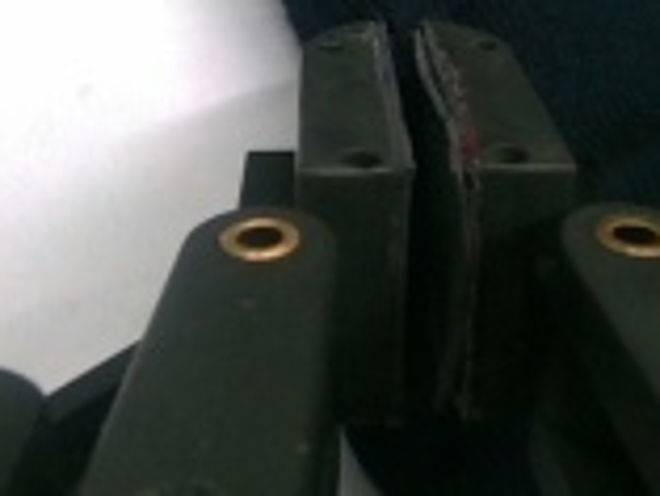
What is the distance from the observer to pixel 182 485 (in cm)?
5.6

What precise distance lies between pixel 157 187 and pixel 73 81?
0.02 meters

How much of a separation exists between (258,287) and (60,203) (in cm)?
6.4

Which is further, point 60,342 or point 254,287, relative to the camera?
point 60,342

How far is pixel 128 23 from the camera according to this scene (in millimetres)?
137

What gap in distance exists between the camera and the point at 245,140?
132 millimetres

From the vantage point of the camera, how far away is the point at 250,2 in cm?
13.5

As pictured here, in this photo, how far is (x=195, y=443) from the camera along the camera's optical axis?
0.06 metres

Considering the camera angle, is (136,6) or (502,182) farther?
(136,6)

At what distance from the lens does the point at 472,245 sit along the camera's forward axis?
0.288 ft

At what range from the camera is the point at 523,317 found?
91mm

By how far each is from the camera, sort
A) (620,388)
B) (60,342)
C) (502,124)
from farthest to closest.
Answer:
(60,342) → (502,124) → (620,388)

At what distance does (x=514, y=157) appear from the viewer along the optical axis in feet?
0.29

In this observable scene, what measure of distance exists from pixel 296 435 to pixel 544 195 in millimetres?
39

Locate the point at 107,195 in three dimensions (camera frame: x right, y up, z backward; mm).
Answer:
(-31, 8, -129)

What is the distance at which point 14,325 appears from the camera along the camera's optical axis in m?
0.12

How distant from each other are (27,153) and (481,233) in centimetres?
7.2

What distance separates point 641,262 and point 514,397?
0.076ft

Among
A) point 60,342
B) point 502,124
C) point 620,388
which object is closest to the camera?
point 620,388

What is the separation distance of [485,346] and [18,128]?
0.250 feet

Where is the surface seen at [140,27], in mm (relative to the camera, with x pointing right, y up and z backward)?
(-29, 34, -137)

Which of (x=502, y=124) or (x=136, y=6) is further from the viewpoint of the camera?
(x=136, y=6)

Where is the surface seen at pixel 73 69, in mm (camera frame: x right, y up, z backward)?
(-38, 27, -134)
